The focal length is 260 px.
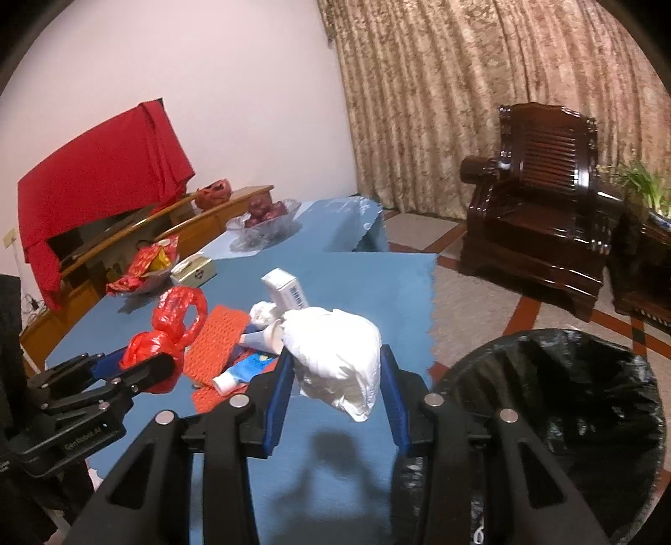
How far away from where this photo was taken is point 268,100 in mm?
1696

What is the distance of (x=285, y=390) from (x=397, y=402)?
0.043 meters

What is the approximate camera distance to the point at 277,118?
5.956ft

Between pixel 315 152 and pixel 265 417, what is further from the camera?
pixel 315 152

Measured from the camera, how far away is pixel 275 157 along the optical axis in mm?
1933

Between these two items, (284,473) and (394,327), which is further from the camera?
(394,327)

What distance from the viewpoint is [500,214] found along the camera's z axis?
105.4cm

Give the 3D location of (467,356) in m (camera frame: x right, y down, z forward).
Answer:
(0.159, 0.086, 0.274)

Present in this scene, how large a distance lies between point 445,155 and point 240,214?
168.1 cm

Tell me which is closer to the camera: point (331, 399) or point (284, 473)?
point (331, 399)

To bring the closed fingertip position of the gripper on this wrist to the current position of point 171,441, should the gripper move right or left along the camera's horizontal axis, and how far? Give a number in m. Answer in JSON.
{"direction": "left", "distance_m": 0.049}

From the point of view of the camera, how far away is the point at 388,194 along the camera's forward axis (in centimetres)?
245.2

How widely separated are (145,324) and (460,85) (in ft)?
7.756

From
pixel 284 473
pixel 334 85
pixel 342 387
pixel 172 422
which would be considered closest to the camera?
pixel 172 422

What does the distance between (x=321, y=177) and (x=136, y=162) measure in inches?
65.85

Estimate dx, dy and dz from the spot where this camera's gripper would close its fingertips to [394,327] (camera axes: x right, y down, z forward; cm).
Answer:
(8.9, 2.7, 25.7)

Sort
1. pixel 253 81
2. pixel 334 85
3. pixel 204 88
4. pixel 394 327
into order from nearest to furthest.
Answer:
pixel 394 327 < pixel 204 88 < pixel 253 81 < pixel 334 85

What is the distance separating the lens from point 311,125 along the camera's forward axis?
2055mm

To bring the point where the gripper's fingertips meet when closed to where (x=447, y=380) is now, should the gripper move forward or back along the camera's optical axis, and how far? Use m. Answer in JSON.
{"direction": "forward", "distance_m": 0.125}

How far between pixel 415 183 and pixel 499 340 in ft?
7.238

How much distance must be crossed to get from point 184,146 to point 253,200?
4.041ft

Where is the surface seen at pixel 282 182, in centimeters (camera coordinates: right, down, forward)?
(-45.6, -88.8, 205.3)

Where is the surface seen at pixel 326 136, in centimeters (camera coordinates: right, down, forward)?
(-9.4, -144.9, 220.5)

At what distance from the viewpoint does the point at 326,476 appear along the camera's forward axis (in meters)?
0.211

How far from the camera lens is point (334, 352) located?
104mm

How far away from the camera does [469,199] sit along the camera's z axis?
188.0 centimetres

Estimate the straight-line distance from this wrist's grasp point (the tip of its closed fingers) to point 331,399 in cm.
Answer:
2.3
